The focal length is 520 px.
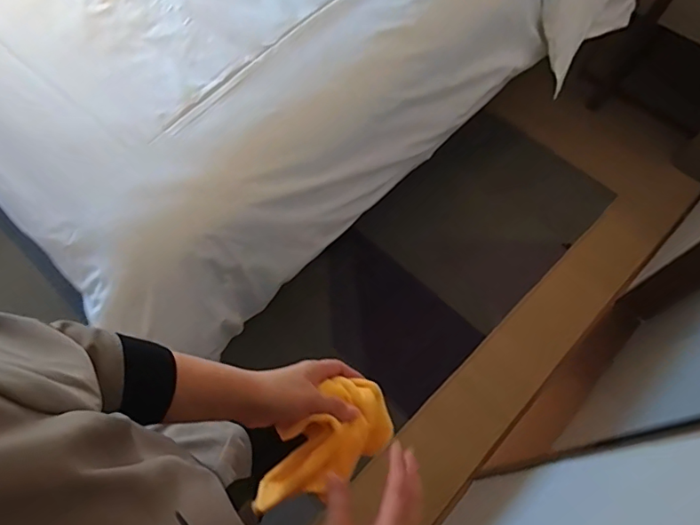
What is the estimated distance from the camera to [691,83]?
65.61 inches

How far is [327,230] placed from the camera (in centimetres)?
112.7

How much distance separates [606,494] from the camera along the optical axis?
0.702m

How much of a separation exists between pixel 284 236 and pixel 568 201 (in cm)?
96.8

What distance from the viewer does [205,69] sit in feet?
3.256

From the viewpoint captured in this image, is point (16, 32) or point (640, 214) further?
point (640, 214)

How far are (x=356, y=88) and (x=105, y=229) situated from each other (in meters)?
0.550

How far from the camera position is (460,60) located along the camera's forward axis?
3.829ft

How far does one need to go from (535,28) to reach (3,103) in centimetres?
121.9

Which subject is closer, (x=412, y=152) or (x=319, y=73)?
(x=319, y=73)

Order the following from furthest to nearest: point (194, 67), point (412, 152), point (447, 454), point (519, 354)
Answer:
point (519, 354) → point (447, 454) → point (412, 152) → point (194, 67)

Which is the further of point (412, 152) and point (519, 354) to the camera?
point (519, 354)

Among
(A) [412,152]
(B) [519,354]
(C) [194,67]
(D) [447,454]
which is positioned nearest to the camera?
(C) [194,67]

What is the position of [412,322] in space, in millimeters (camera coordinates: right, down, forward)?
(180, 182, 1615)

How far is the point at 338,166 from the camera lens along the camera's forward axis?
3.444 ft

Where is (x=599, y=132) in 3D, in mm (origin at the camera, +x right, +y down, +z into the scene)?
(698, -369, 1631)

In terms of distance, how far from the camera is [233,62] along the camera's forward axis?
39.79 inches

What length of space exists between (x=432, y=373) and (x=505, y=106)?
768 millimetres

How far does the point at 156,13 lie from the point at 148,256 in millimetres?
545

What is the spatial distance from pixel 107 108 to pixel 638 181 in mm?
1519

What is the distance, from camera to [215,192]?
912 mm

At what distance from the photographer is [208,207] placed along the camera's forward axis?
36.08 inches

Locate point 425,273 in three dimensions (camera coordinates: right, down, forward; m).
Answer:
(0.223, 0.035, 1.672)
